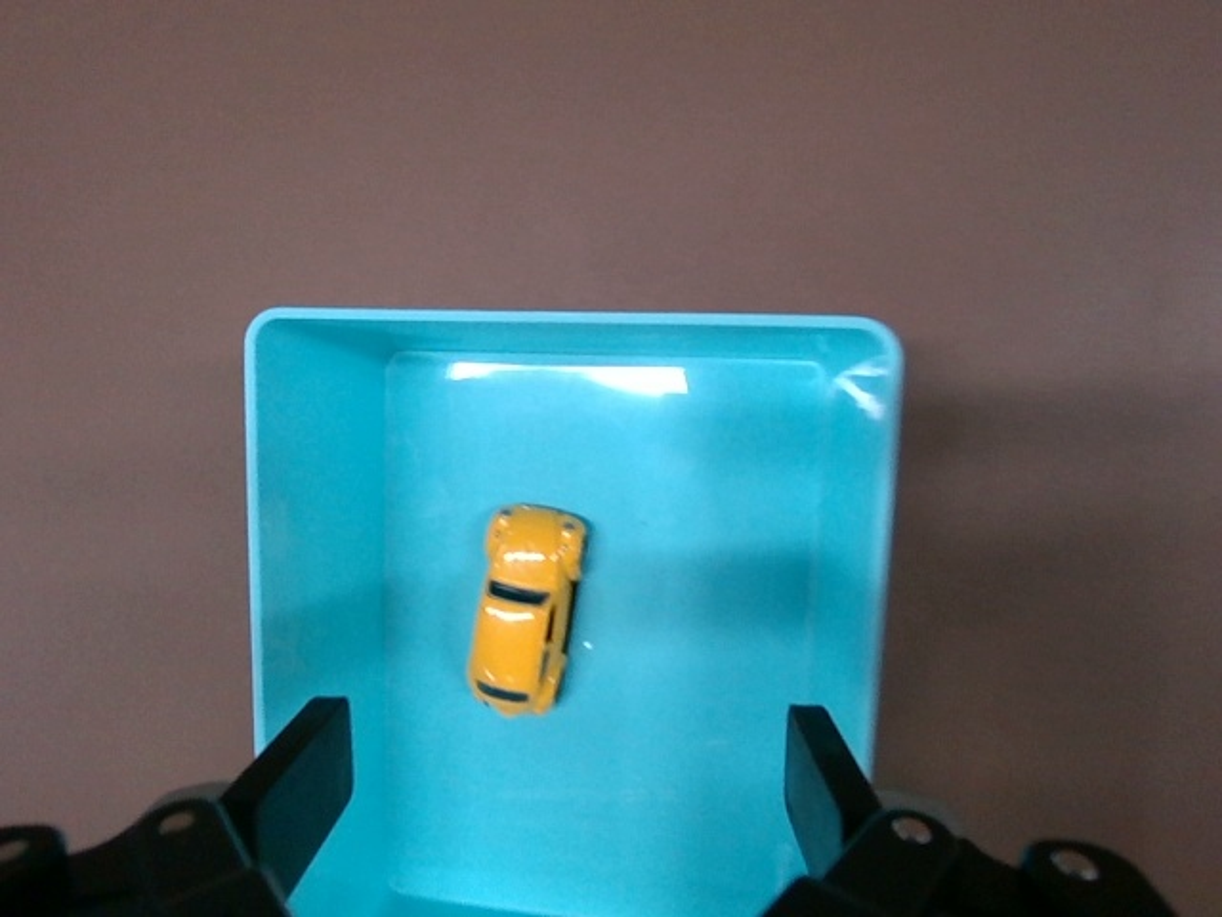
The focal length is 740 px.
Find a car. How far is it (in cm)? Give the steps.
Position in the image: (526, 608)
Endpoints: (510, 715), (540, 509)
Apparent size = √((540 - 510)² + (715 - 509)²) = 208 px
True size ≈ 10.3 cm
Depth = focal length × true size / apparent size = 740 × 10.3 / 208 = 36.6 cm
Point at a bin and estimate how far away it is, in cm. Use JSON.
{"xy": [316, 537], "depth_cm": 33.1}
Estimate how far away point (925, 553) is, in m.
0.35
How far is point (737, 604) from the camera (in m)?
0.37
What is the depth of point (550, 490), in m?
0.38
